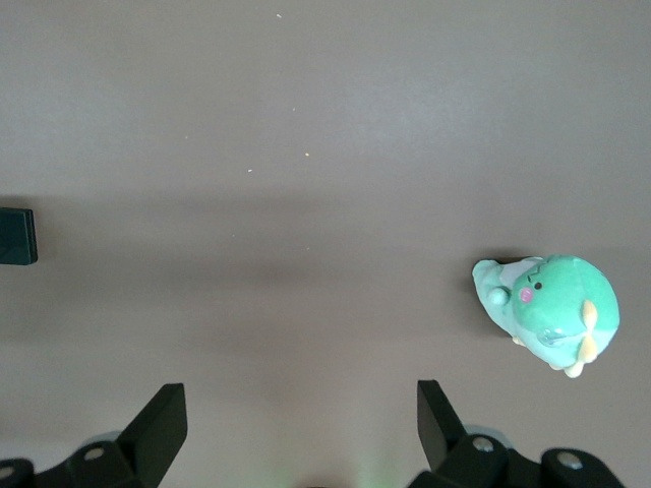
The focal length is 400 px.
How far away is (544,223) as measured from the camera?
0.55 m

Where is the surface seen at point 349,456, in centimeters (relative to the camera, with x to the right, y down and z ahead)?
(3.6, 35.7, 65.9)

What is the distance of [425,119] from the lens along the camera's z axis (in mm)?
527

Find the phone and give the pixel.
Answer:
(17, 237)

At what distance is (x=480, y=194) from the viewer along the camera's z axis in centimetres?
54.7

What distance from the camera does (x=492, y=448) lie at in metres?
0.10

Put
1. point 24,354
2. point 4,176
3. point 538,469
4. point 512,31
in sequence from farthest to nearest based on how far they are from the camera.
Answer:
point 24,354
point 4,176
point 512,31
point 538,469

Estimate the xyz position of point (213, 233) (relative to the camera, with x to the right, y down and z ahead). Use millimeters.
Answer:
(-169, -18, 577)

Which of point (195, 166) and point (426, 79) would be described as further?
point (195, 166)

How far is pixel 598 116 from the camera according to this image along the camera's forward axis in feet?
1.69

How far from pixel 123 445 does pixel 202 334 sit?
0.53 meters

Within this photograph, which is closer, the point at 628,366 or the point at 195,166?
the point at 195,166

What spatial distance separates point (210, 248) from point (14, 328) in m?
0.36

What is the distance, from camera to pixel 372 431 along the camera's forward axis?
0.65 metres

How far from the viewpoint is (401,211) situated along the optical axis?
0.56m

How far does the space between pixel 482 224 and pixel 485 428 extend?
0.34 meters

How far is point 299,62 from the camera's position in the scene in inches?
20.37

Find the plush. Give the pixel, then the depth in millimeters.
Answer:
(549, 310), 409 millimeters

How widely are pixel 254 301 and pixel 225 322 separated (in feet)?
0.20
